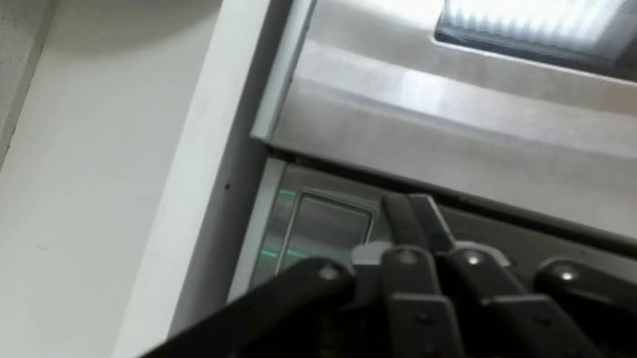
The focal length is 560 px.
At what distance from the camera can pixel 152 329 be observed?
0.206 m

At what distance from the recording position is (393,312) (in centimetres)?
10.0

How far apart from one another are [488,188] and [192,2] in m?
0.525

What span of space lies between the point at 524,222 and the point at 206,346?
0.443 feet

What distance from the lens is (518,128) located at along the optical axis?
185mm

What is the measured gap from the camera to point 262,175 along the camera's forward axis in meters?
0.243

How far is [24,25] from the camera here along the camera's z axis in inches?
25.67

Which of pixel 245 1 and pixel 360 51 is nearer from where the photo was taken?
pixel 360 51

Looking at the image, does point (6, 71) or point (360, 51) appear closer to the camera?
point (360, 51)

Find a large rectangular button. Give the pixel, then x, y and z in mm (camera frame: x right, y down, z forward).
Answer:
(326, 227), at (3, 18, 212)

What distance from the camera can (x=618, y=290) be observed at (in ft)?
0.376

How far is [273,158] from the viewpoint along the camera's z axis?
0.719 ft

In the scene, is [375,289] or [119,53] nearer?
[375,289]

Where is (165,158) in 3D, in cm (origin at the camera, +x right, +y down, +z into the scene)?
(-16.6, -2.3, 60.9)

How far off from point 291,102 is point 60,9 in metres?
0.576

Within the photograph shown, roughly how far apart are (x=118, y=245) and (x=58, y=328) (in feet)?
0.364

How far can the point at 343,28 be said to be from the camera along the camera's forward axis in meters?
0.197

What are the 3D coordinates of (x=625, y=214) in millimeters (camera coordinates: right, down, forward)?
(93, 11, 176)
